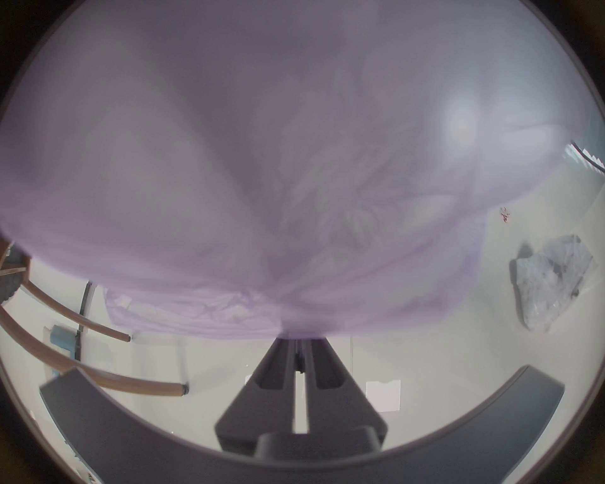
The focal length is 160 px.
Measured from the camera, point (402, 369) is 5.3 in away.
